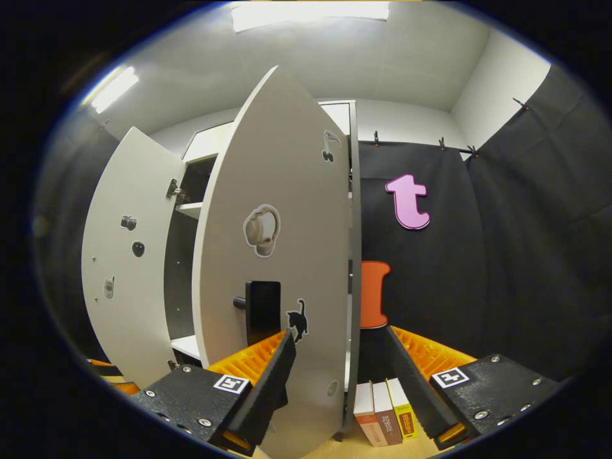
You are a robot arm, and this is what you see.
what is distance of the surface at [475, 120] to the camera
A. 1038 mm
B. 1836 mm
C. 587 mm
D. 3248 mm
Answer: A
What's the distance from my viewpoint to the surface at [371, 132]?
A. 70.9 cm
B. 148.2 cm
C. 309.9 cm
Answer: B
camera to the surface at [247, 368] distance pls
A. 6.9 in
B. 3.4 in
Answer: B
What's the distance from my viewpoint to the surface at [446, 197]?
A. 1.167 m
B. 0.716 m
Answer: B
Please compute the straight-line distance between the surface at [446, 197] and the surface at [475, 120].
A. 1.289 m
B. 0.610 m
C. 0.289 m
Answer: A
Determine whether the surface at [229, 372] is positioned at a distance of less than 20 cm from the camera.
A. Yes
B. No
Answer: A
